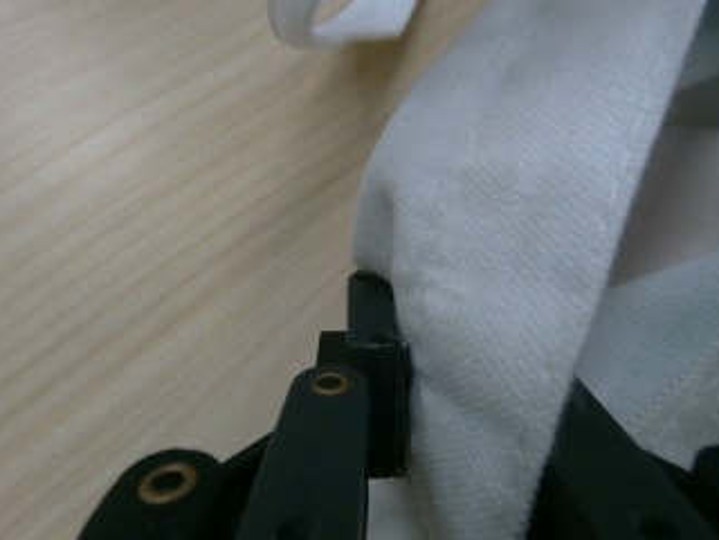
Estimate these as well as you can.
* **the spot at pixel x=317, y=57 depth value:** 19.3 centimeters
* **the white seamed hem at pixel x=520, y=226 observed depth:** 7.1 centimeters
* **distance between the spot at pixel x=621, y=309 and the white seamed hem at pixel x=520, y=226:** 9.3 centimeters
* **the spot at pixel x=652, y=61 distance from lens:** 6.7 centimeters
